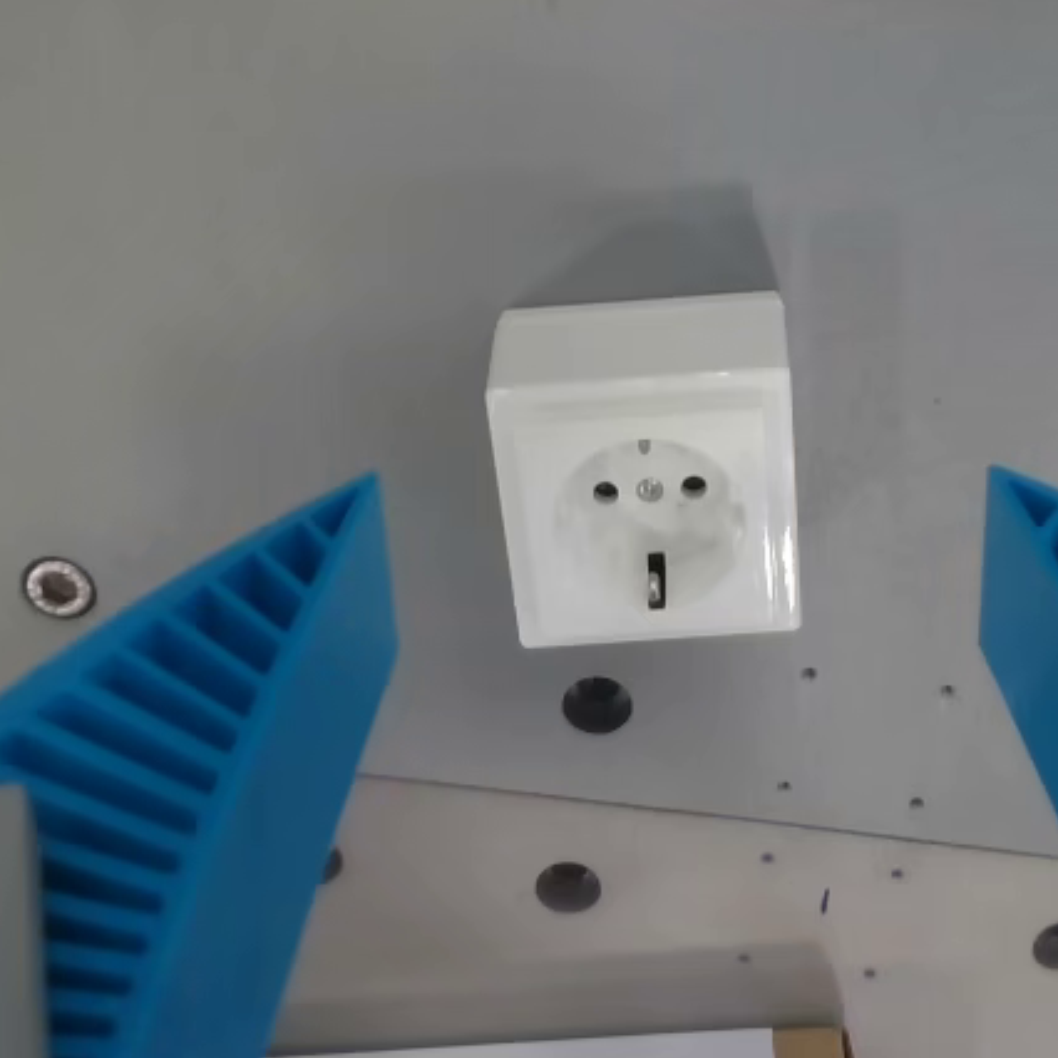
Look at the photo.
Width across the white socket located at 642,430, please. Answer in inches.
2.3
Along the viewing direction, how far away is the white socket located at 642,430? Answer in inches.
11.9
